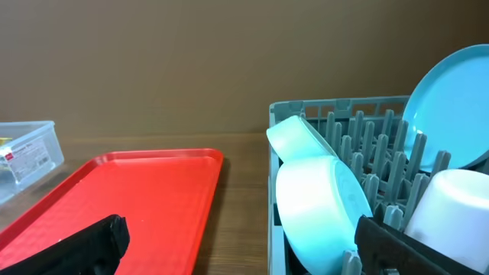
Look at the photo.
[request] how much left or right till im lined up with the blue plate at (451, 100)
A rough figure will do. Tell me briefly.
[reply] About 32 cm to the right.
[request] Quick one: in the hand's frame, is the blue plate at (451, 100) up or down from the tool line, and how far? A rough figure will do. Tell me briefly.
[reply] Go 4 cm down.
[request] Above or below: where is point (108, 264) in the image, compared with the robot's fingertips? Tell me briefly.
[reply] In the image, point (108, 264) is below the robot's fingertips.
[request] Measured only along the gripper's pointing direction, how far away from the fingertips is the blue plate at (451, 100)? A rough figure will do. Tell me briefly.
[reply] 30 cm or so.
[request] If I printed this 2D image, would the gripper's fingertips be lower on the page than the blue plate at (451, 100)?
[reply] Yes.
